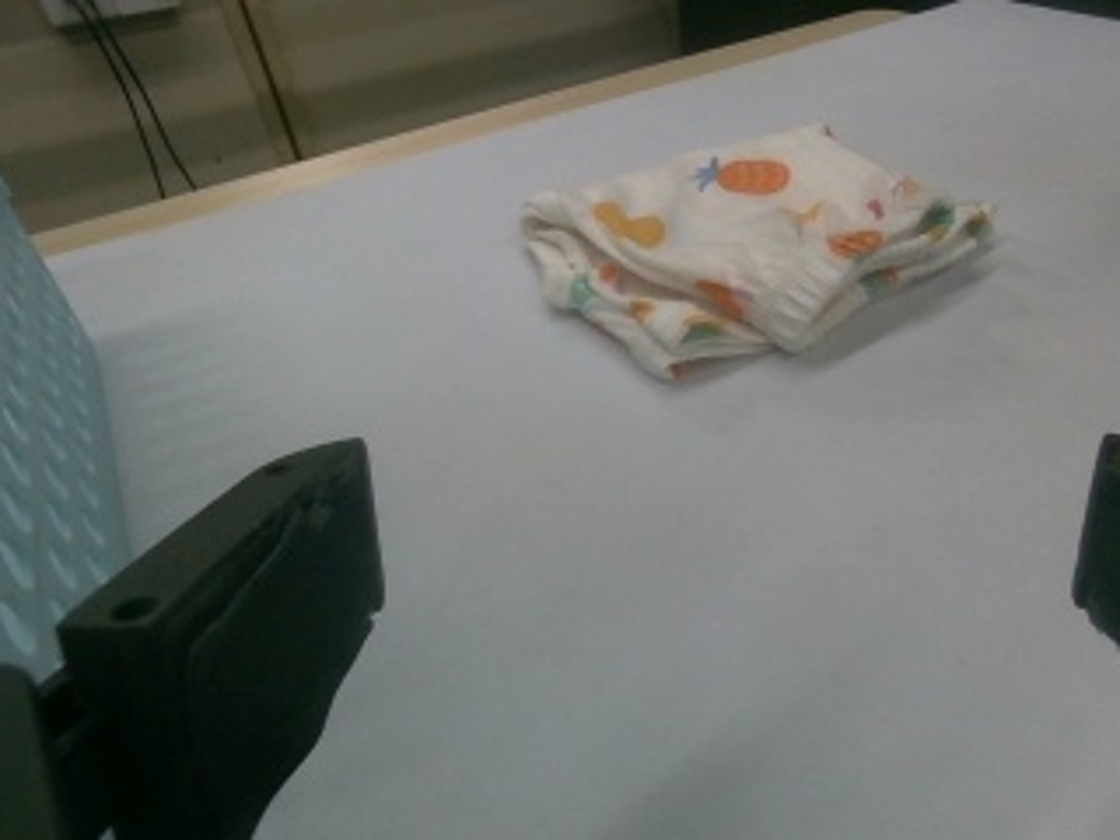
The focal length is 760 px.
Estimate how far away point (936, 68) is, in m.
0.47
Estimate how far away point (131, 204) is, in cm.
122.4
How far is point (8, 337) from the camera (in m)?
0.17
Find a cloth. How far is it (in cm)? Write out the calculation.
Pixel: (719, 253)
Opposite edges: (546, 297), (962, 203)
Apparent size = √((962 - 546)² + (297 - 203)²) = 426 px
Actual size ≈ 14.8 cm
Distance from the camera = focal length × actual size / apparent size = 760 × 14.8 / 426 = 26.4 cm
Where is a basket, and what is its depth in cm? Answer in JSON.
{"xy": [19, 547], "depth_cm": 12.8}
